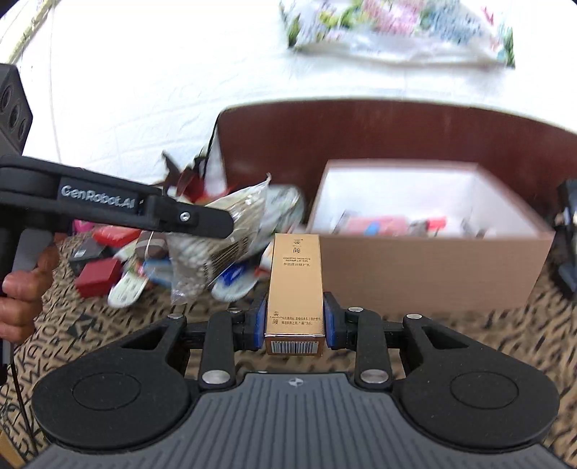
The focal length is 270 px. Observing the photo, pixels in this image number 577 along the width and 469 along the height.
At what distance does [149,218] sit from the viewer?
16.6 centimetres

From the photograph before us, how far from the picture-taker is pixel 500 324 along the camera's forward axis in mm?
255

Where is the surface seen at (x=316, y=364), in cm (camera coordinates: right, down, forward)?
(2.1, 13.6, 25.6)

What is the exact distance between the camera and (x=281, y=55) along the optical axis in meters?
0.438

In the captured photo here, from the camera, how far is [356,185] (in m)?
0.495

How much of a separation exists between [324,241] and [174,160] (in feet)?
1.562

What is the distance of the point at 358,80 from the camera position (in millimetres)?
439

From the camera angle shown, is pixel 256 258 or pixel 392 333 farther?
pixel 256 258

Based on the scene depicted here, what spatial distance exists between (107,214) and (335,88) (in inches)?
17.74

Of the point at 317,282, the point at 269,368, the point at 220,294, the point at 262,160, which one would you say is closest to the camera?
the point at 317,282

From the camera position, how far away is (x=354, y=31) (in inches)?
14.72

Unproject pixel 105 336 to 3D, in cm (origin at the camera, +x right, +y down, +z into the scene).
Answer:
(-27.3, 14.7, 29.4)

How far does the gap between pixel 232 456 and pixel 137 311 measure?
1.289ft

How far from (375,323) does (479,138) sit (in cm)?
51.0

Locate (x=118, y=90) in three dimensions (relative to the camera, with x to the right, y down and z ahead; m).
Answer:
(-0.454, -0.365, 0.505)

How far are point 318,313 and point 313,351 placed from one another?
18 mm

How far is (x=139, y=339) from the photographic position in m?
0.072

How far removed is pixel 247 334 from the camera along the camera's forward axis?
0.090 m

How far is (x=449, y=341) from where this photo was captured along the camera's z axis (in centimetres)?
7.1

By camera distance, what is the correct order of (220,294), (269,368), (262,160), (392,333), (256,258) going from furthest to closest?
(262,160) > (256,258) > (220,294) > (269,368) > (392,333)

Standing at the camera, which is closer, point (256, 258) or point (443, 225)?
point (256, 258)

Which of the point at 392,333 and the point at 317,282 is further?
the point at 317,282

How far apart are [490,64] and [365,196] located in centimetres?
38.6
